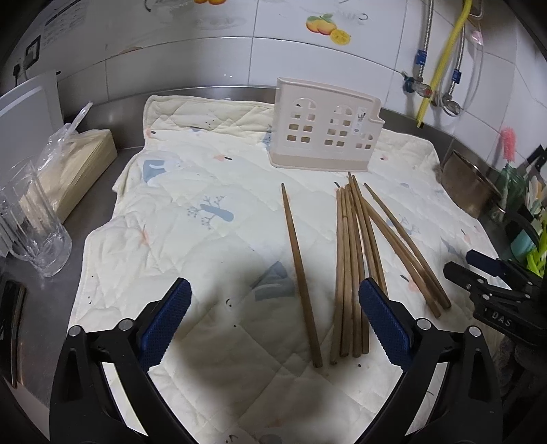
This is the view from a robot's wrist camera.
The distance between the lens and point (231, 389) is 0.116m.
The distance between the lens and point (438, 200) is 0.347m.
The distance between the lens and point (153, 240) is 0.203m.
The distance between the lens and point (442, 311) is 0.171m.
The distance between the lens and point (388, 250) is 0.236m.
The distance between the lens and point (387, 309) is 0.076m.
